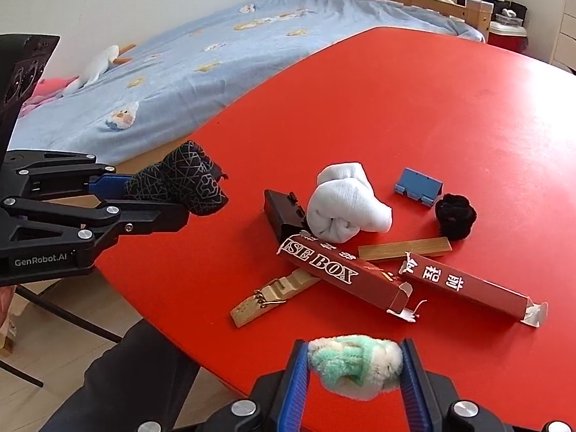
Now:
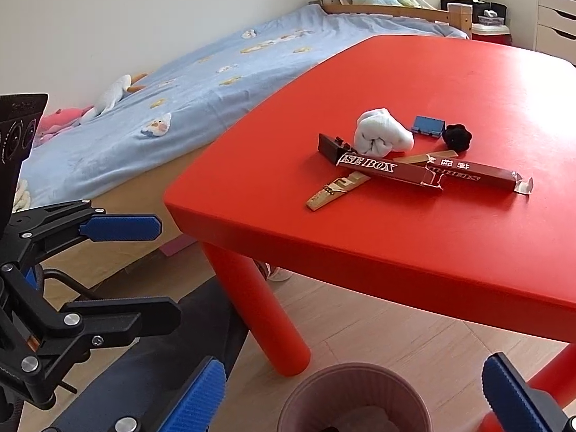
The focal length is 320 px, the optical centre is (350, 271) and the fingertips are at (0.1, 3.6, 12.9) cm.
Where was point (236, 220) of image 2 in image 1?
[148, 317]
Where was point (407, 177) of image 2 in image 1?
[370, 297]
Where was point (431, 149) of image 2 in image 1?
[417, 231]
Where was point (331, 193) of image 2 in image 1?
[262, 305]
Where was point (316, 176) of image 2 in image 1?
[252, 260]
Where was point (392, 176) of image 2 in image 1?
[349, 289]
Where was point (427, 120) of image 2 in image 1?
[418, 178]
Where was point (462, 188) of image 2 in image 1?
[447, 312]
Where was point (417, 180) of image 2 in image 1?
[383, 303]
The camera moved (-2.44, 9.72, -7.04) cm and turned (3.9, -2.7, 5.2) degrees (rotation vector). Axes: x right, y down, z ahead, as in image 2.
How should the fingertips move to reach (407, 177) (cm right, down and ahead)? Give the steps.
In image 1: (370, 297)
Lens distortion: small
With the camera's turn undone = (370, 297) rotated by (-3.9, 2.7, -5.2) degrees = (389, 317)
Shift in y = 317 - 177 = 140 px
Pixels from centre = 317 - 271 = 46 px
Depth = (focal length · move down - pixels from centre · move ahead) / shift = (320 · 9.72 - 46 · (-7.04)) / 140 = (3110.4 - (-323.84)) / 140 = 3434.24 / 140 = 24.5 cm
Right of the camera ≈ 4.6 cm
Down from the camera ≈ -7.4 cm
Offset = (right, down, depth) - fingertips = (4.6, -7.4, 24.5) - (0.1, 3.6, 12.9) = (4.5, -11.0, 11.6) cm
Between the fingers? no
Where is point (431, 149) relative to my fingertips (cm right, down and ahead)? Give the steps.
In image 1: (417, 231)
Lens distortion: too large to triangulate
Estimated depth ≈ 28.4 cm
Right of the camera ≈ 7.8 cm
Down from the camera ≈ -11.7 cm
Offset = (right, down, depth) - fingertips = (7.8, -11.7, 28.4) - (0.1, 3.6, 12.9) = (7.7, -15.3, 15.5) cm
Between the fingers? no
